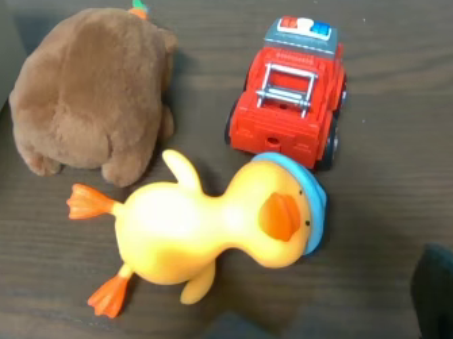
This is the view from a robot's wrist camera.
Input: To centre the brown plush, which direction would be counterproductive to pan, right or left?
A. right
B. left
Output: A
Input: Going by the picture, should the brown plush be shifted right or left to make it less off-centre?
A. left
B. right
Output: B
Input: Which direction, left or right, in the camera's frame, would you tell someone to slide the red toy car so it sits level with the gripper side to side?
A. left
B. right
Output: A
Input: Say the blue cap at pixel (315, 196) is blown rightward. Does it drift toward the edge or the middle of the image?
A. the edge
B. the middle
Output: A
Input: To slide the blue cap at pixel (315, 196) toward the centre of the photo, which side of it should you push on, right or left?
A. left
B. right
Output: B
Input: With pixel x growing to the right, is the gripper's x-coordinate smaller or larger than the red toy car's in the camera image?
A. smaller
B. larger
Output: A
